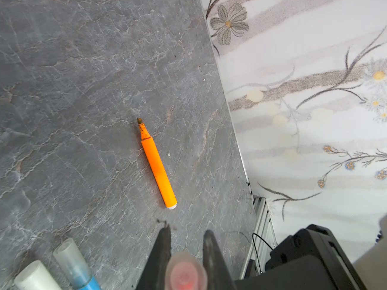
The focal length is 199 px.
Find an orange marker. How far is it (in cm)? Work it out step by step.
Position in the image: (158, 165)
Endpoints: (138, 118), (173, 208)
Size in the image = sqrt((173 - 138)^2 + (208 - 118)^2) = 97 px
Real size ≈ 12.1 cm
Distance from the camera = focal length * real size / size in the image = 199 * 12.1 / 97 = 24.8 cm
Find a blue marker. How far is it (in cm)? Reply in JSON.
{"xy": [90, 287], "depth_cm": 16.5}
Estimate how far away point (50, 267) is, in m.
0.156
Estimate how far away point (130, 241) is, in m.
0.217
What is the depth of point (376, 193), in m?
0.501
